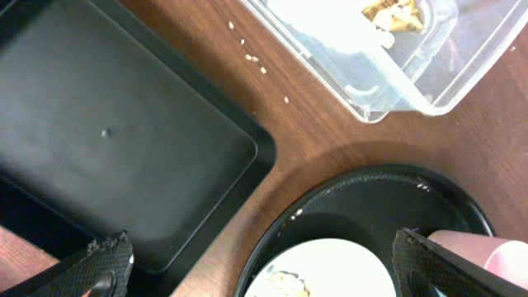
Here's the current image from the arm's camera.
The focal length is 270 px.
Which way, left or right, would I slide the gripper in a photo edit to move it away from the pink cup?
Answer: left
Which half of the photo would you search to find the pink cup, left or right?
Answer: right
